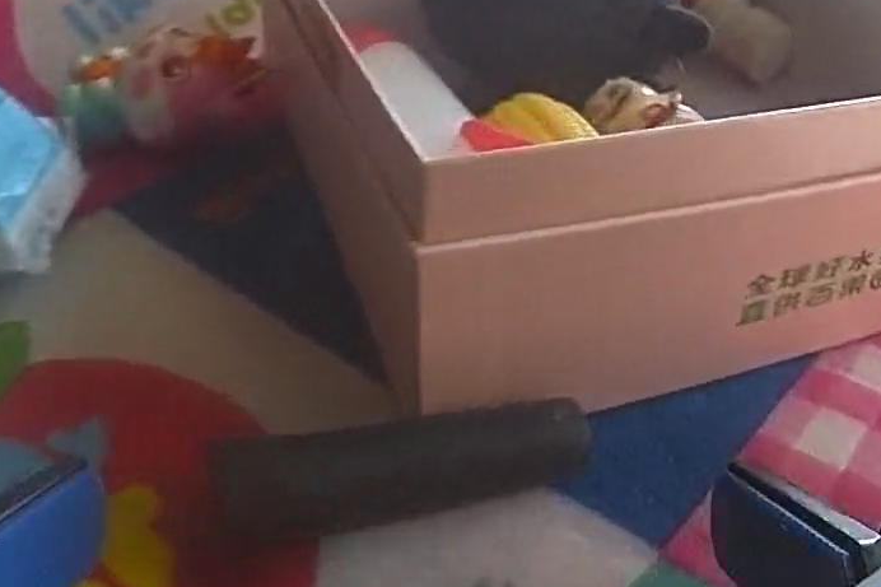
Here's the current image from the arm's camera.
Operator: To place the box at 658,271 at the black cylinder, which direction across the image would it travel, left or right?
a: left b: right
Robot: a: left
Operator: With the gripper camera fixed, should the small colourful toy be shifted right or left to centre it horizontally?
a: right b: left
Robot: a: right
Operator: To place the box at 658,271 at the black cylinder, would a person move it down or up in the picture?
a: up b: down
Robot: b: down
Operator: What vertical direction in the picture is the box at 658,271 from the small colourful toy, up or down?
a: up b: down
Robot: b: down
